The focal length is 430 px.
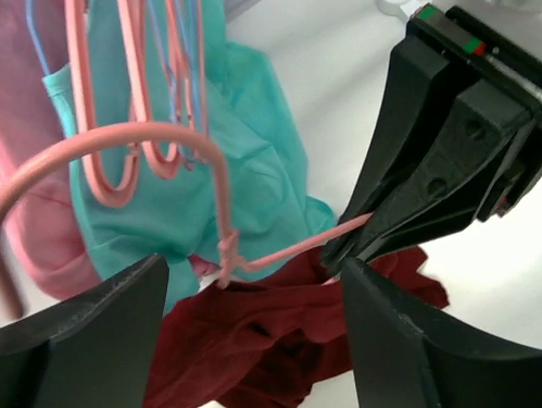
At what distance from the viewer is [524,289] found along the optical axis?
1.753 ft

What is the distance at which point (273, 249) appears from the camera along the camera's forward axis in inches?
23.48

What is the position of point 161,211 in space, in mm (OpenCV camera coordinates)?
(-112, 8, 433)

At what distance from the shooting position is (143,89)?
1.018 feet

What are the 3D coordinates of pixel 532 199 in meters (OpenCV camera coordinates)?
(0.347, -0.006, 0.562)

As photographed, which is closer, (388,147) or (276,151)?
(388,147)

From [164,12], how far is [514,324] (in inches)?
20.90

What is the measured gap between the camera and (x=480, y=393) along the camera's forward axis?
0.170 ft

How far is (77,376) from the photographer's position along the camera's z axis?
8.2 centimetres

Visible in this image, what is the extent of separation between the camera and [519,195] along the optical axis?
20.6 centimetres

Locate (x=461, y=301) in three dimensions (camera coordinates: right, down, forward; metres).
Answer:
(0.246, 0.127, 0.545)

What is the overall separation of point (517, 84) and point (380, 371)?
0.11m

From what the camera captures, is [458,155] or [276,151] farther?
[276,151]

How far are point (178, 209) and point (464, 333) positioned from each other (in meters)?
0.42

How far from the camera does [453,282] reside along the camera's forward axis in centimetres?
55.3

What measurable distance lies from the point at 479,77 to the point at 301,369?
46.0cm

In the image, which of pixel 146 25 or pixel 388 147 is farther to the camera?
pixel 146 25

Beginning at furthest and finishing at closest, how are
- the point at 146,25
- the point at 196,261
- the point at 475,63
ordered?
1. the point at 196,261
2. the point at 146,25
3. the point at 475,63

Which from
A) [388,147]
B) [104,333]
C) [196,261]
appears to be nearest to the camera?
[104,333]

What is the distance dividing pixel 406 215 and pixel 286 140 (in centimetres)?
46.4

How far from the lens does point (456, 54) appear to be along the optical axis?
0.16m

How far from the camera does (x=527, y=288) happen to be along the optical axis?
53.4 centimetres

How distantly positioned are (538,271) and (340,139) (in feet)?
1.03
